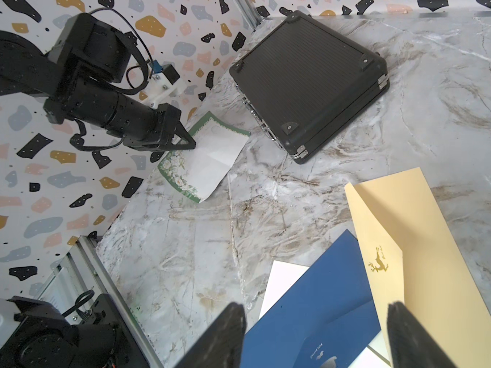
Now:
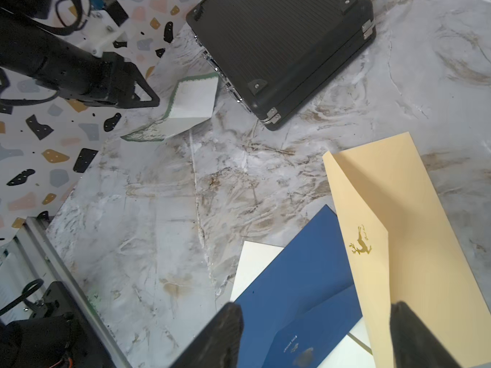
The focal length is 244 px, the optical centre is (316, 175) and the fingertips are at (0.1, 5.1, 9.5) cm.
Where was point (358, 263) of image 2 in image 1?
[376, 280]
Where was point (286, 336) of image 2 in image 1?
[312, 344]
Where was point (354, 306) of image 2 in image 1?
[373, 320]
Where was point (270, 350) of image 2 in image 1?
[299, 356]
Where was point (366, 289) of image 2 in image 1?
[383, 304]
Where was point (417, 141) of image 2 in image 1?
[427, 175]
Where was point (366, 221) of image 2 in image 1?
[384, 243]
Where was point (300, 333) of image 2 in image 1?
[324, 342]
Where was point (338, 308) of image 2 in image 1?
[358, 321]
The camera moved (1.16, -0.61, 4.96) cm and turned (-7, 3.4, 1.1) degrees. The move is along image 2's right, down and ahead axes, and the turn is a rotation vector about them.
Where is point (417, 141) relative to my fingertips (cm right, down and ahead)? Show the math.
Same point in image 1: (427, 175)
Lens distortion: small
Corrected for the turn = (427, 175) rotated by (7, -3.4, -1.1) degrees = (410, 143)
Shift in x = 410 - 417 = -7 px, too small to triangulate
Estimated depth ~ 29.0 cm
Right of the camera ~ 12.0 cm
Down from the camera ~ -3.8 cm
Offset = (right, down, depth) - fingertips = (12.0, -3.8, 29.0) - (0.1, 5.1, 9.5) = (11.9, -8.9, 19.5) cm
Is that point where the fingertips would close? no
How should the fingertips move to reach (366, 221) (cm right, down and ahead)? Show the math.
Same point in image 1: (384, 243)
Lens distortion: small, but non-square pixels can throw off triangulation
Estimated depth ~ 23.6 cm
Right of the camera ~ 4.9 cm
Down from the camera ~ 4.1 cm
Offset = (right, down, depth) - fingertips = (4.9, 4.1, 23.6) - (0.1, 5.1, 9.5) = (4.8, -1.0, 14.1) cm
Is that point where the fingertips would close? no
